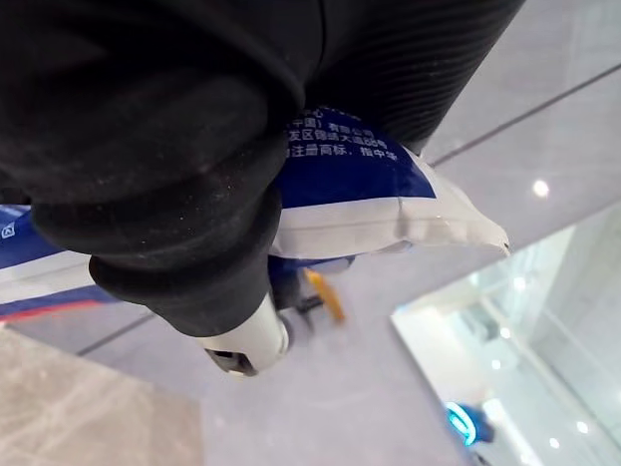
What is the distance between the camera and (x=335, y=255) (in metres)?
0.085

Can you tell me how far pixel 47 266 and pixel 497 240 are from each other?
14.4cm

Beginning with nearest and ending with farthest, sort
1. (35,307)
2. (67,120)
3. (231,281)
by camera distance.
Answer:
1. (67,120)
2. (231,281)
3. (35,307)

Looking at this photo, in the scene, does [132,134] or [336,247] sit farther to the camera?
[336,247]

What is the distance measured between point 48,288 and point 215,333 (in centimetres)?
6.8

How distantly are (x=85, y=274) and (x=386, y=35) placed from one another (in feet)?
0.378

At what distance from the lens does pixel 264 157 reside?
0.062m

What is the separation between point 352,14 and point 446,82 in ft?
0.138

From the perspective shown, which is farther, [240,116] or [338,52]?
[338,52]

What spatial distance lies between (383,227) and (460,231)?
23 mm

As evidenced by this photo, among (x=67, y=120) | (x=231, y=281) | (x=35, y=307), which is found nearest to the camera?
(x=67, y=120)

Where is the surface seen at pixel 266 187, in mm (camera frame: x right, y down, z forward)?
(-10, -10, 67)

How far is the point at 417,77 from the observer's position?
0.310 feet

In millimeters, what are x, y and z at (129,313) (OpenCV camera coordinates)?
(-346, 154, 554)

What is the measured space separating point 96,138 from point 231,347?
6.6cm

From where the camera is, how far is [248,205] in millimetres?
62

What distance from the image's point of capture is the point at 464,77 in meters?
0.100

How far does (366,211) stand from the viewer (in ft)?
0.261

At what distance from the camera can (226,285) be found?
6.5 cm

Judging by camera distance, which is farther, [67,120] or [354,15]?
[354,15]

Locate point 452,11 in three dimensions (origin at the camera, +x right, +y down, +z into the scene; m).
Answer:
(0.036, -0.056, 0.080)

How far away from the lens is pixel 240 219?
0.201 ft

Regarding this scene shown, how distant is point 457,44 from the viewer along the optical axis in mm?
86
